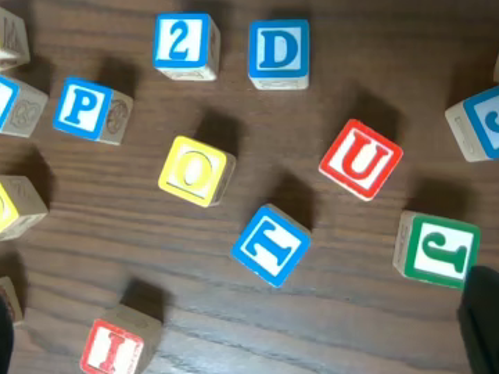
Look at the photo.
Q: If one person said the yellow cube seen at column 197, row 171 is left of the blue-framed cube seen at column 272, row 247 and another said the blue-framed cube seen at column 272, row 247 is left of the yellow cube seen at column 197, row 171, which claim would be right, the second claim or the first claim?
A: the first claim
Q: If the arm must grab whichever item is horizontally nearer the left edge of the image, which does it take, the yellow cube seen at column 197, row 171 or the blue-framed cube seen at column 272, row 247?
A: the yellow cube
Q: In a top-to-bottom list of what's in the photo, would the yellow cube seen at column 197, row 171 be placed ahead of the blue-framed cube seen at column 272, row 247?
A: yes
